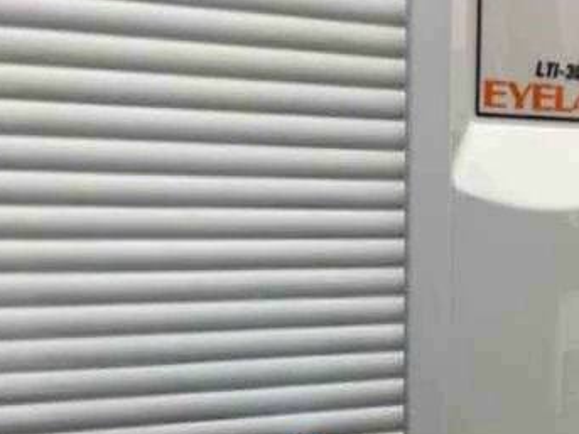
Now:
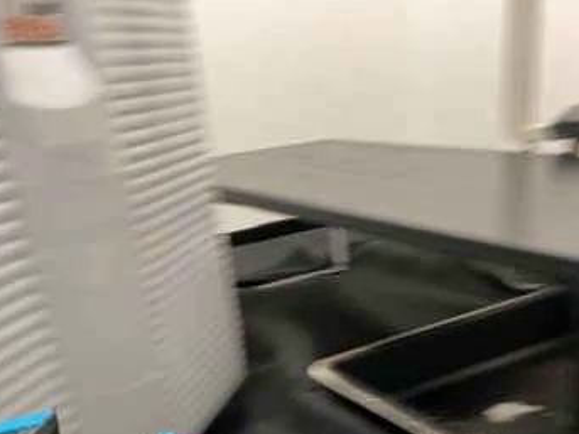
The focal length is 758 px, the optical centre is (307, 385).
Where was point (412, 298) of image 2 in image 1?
out of view
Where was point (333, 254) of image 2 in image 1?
out of view
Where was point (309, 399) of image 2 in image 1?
out of view
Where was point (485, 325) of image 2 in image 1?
out of view
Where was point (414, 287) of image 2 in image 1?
out of view
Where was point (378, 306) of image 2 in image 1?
out of view
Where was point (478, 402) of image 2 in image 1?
out of view
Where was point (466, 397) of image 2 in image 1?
out of view
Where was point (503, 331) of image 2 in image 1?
out of view
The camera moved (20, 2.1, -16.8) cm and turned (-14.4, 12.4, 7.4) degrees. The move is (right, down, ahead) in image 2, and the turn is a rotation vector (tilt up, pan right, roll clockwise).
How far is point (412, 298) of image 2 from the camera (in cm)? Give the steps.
Same point in image 1: out of view, so can't triangulate
Depth by eye ≈ 76.1 cm
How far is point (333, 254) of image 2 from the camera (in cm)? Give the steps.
Same point in image 1: out of view, so can't triangulate
Depth by eye ≈ 90.9 cm
